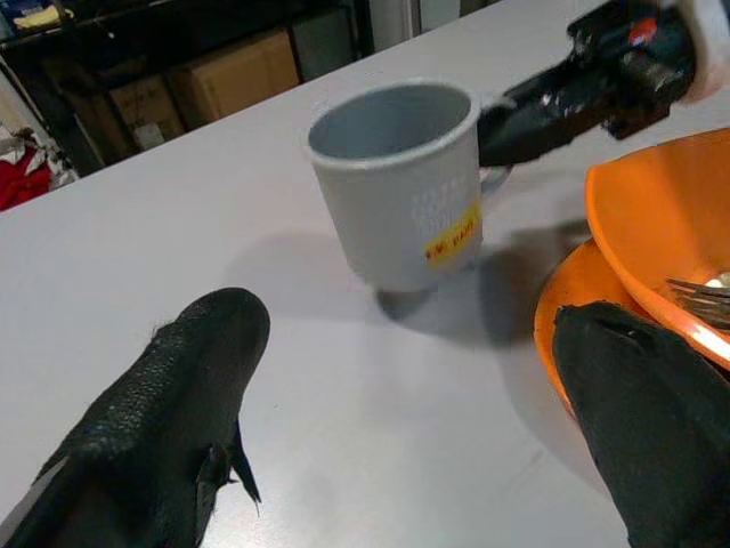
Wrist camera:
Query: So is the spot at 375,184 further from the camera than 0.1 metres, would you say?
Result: Yep
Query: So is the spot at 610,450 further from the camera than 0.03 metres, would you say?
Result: Yep
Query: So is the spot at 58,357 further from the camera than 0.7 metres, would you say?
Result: Nope
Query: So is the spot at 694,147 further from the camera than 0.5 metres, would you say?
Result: Nope
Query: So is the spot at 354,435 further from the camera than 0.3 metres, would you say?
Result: Nope
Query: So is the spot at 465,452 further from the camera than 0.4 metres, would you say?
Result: Nope
